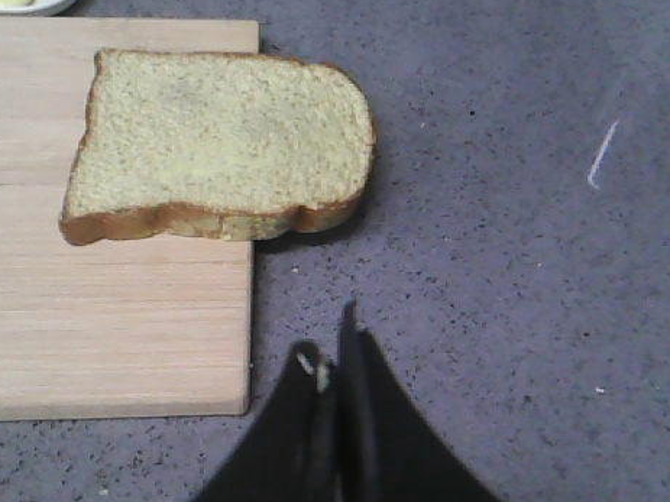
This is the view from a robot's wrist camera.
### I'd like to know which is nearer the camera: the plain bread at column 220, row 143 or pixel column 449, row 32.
The plain bread at column 220, row 143.

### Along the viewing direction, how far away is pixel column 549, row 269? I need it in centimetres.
34.9 cm.

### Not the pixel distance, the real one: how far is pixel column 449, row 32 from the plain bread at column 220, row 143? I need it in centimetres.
19.3 cm.

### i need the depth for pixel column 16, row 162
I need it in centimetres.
34.6 cm.

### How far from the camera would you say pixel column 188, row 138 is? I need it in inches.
13.3 in.

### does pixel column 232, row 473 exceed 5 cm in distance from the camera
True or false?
True.

